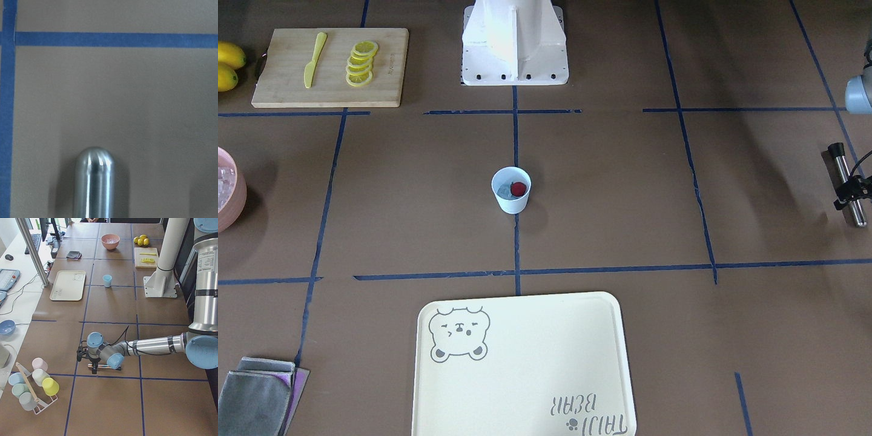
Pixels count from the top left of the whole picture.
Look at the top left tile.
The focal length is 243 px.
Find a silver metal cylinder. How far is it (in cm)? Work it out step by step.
Pixel: (94, 181)
Edges: (75, 181), (114, 183)
Size in the image = sqrt((114 - 75)**2 + (183 - 181)**2) = 39 px
Real size ~ 2.4 cm
Distance = focal length * real size / size in the image = 243 * 2.4 / 39 = 15.0 cm
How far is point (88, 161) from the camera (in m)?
0.15
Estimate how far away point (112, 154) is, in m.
0.16
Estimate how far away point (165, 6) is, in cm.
16.6
